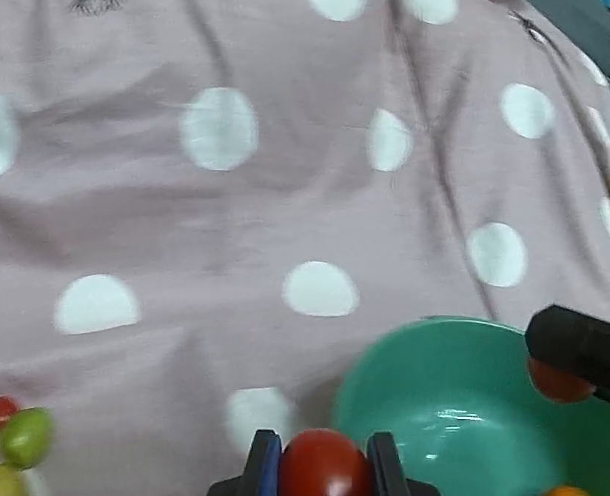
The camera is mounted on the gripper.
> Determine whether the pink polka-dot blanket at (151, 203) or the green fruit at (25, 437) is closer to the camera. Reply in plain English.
From the camera's viewpoint, the closer of the pink polka-dot blanket at (151, 203) and the green fruit at (25, 437) is the green fruit.
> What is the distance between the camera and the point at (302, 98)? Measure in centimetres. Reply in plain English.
The point at (302, 98) has a depth from the camera of 40.2 centimetres.
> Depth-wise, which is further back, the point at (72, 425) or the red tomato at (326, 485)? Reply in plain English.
Looking at the point at (72, 425) and the red tomato at (326, 485), the one further back is the point at (72, 425).
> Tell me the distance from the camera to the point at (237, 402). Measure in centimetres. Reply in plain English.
Seen from the camera, the point at (237, 402) lies at a depth of 26.3 centimetres.
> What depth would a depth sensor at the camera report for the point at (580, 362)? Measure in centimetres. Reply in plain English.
The photo places the point at (580, 362) at a depth of 10.6 centimetres.
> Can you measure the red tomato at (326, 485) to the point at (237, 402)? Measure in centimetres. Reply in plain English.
The Euclidean distance from the red tomato at (326, 485) to the point at (237, 402) measures 17.5 centimetres.
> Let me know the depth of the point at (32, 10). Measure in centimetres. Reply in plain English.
Relative to the camera, the point at (32, 10) sits at a depth of 27.2 centimetres.
